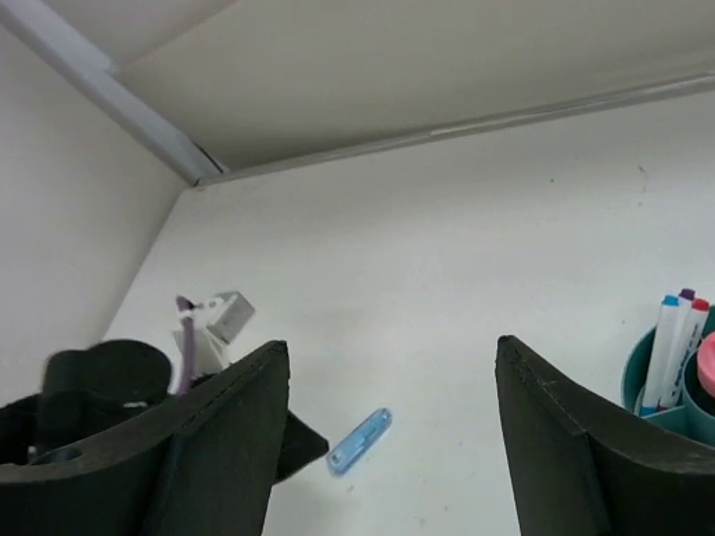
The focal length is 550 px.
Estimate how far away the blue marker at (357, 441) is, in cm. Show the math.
Actual size ≈ 8.5 cm
Endpoints: (331, 468), (388, 411)
Apparent size = √((388 − 331)² + (468 − 411)²) = 81 px
Distance = focal length × actual size / apparent size = 550 × 8.5 / 81 = 57.7 cm
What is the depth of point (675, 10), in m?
0.638
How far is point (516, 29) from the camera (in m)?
0.692
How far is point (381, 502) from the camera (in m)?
0.548
